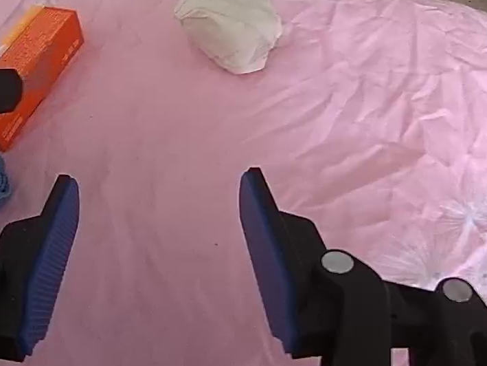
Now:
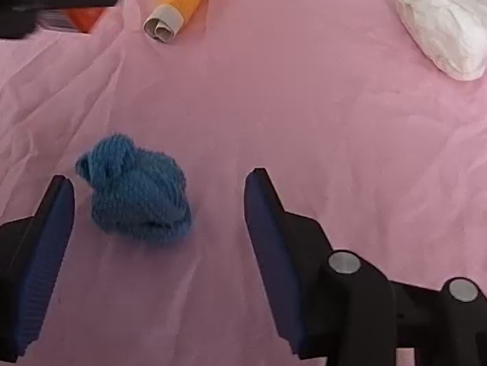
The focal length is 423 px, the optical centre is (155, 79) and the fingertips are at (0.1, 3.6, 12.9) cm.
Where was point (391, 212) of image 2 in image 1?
[161, 180]
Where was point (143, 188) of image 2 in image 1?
out of view
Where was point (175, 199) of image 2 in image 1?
out of view
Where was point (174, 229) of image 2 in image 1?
out of view
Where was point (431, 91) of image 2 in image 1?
[213, 86]
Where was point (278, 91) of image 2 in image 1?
[84, 101]
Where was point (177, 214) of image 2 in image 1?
out of view
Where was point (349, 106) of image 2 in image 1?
[137, 106]
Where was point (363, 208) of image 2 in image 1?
[138, 178]
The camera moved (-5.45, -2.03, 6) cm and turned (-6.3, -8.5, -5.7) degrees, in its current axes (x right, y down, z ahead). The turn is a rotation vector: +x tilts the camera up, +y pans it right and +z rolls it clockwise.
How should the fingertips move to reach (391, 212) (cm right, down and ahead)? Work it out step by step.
Same point in image 1: (161, 180)
Lens distortion: too large to triangulate
Depth by eye: about 12.4 cm
Right of the camera: about 8.1 cm
Down from the camera: about 4.6 cm
Offset = (right, down, depth) - fingertips = (8.1, 4.6, 12.4) - (0.1, 3.6, 12.9) = (8.0, 1.0, -0.5) cm
Between the fingers? no
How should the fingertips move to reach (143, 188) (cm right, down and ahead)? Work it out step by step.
Same point in image 1: out of view, so can't triangulate
Depth by eye: about 11.7 cm
Right of the camera = (x - centre x) * depth / focal length = (143 - 155) * 11.7 / 423 = -0.3 cm
Down from the camera = (y - centre y) * depth / focal length = (188 - 79) * 11.7 / 423 = 3.0 cm
Offset = (right, down, depth) - fingertips = (-0.3, 3.0, 11.7) - (0.1, 3.6, 12.9) = (-0.4, -0.6, -1.2) cm
Between the fingers? yes
